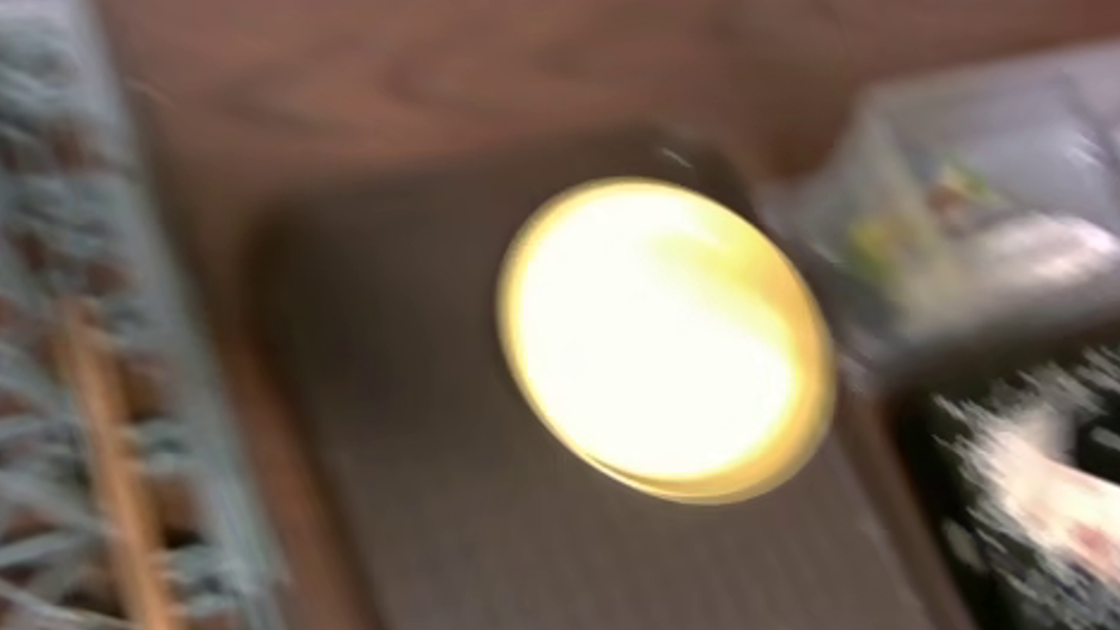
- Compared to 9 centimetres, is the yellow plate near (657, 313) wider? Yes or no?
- yes
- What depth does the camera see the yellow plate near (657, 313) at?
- about 44.3 centimetres
